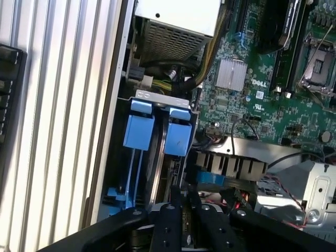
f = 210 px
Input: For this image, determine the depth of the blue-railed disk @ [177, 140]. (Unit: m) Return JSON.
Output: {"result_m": 0.175}
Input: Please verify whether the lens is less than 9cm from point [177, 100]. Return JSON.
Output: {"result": false}
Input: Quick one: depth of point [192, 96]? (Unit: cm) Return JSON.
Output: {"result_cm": 27.0}
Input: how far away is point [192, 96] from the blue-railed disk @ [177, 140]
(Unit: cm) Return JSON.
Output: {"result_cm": 11.0}
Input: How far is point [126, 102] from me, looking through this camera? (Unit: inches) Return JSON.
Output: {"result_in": 6.6}
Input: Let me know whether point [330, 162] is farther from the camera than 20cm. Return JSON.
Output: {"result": true}
